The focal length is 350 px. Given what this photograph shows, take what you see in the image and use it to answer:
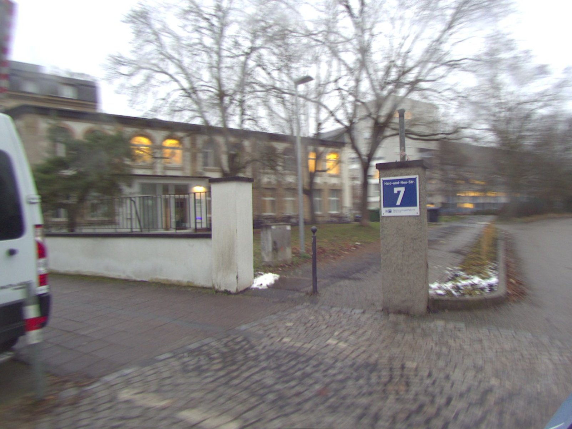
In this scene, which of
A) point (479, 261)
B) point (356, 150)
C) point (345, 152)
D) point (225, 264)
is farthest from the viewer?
point (345, 152)

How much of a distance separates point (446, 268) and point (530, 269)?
67.9 inches

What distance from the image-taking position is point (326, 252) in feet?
32.6

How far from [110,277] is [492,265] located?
802 centimetres

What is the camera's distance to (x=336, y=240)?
13.2m

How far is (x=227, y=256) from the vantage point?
6.18 metres

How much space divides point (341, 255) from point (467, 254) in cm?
334

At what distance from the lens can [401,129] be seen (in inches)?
187

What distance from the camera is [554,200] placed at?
153ft

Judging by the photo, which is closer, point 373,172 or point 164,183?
point 164,183

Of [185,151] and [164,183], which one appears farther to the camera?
[185,151]

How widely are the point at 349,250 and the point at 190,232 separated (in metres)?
5.58

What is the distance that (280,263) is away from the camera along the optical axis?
27.0ft

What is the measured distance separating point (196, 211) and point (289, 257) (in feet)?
8.90

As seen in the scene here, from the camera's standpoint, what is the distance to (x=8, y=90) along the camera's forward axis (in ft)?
9.13

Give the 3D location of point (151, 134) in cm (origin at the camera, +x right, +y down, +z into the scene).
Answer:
(-952, -544, 2560)

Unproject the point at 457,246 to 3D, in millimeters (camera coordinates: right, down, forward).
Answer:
(5306, 964, 10735)

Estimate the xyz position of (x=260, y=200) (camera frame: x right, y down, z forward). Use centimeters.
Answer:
(-214, -110, 2975)

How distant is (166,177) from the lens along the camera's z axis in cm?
2419

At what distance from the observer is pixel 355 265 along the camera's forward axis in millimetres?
8039

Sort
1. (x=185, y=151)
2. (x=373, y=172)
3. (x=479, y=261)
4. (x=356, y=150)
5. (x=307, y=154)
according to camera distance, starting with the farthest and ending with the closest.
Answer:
(x=373, y=172)
(x=307, y=154)
(x=185, y=151)
(x=356, y=150)
(x=479, y=261)

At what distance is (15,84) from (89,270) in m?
6.42

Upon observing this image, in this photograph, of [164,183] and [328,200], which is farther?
[328,200]
